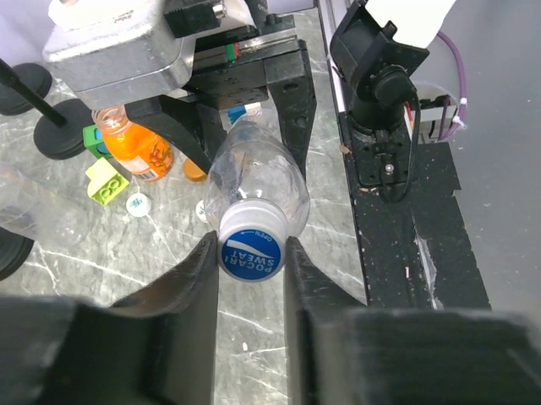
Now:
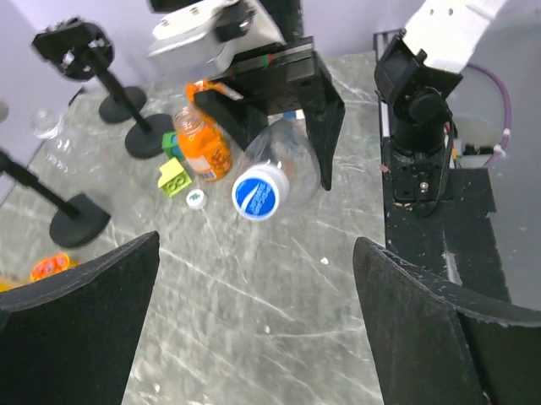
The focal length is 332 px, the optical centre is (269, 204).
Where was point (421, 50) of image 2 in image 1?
[389, 22]
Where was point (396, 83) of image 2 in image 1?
[359, 61]
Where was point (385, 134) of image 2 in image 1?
[341, 109]
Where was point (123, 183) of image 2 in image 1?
[43, 202]
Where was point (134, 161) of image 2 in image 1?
[52, 162]
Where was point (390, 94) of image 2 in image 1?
[353, 72]
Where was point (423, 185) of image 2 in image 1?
[388, 167]
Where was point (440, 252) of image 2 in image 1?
[412, 239]
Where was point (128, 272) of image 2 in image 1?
on the gripper
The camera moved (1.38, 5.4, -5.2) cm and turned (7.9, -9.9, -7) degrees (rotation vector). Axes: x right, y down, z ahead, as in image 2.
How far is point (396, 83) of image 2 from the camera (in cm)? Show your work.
Same point in image 1: (359, 61)
Lens distortion: small
Without the rotation = (359, 61) rotated by (-7.9, 9.9, 7) degrees = (433, 120)
Parallax in x = 433 - 396 = 37 px
Pixels from centre = 433 - 269 = 164 px
Depth = (focal length * move right - pixels from centre * move ahead) / parallax = (332 * 1.38 - 164 * (-5.2)) / 37 = (458.16 - (-852.8)) / 37 = 1310.96 / 37 = 35.4 cm
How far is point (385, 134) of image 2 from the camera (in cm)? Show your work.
Same point in image 1: (341, 109)
Lens distortion: small
Without the rotation = (341, 109) rotated by (-7.9, 9.9, 7) degrees = (410, 166)
Parallax in y = 166 - 134 = 32 px
Pixels from centre = 166 - 204 = -38 px
Depth = (focal length * move down - pixels from centre * move ahead) / parallax = (332 * 5.4 - (-38) * (-5.2)) / 32 = (1792.8 - 197.6) / 32 = 1595.2 / 32 = 49.9 cm
